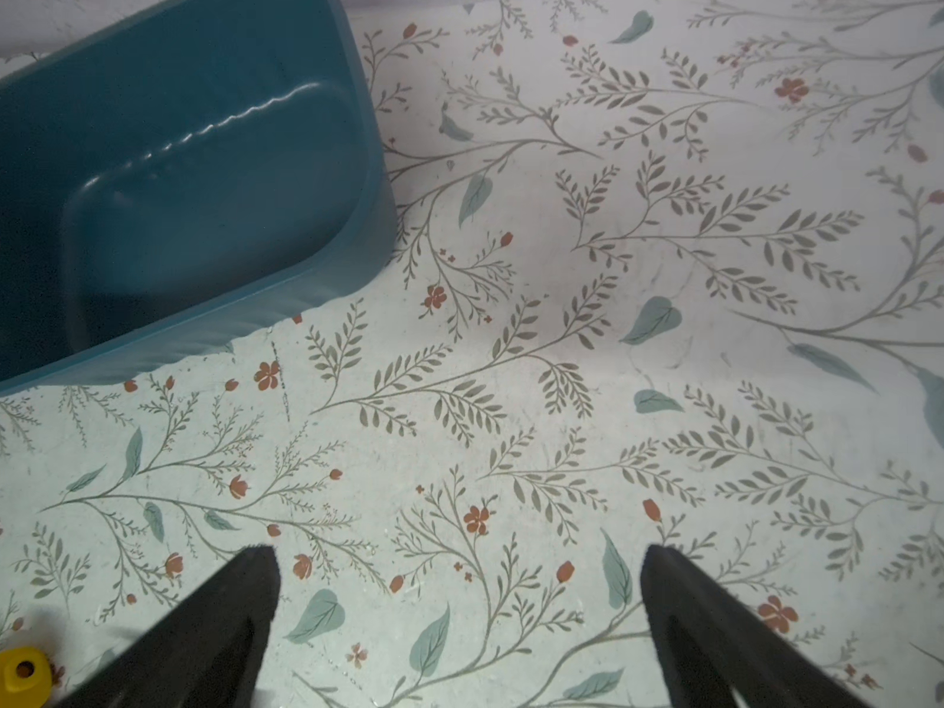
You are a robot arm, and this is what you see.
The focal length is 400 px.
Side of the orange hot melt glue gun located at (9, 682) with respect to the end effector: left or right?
left
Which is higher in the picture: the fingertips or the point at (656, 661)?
the fingertips
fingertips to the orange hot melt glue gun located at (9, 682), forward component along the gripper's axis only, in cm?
approximately 4.8 centimetres
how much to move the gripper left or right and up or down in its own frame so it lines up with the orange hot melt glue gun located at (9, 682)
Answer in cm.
23.6 centimetres to the left, 15.1 centimetres down
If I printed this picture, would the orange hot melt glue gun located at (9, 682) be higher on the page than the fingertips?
no
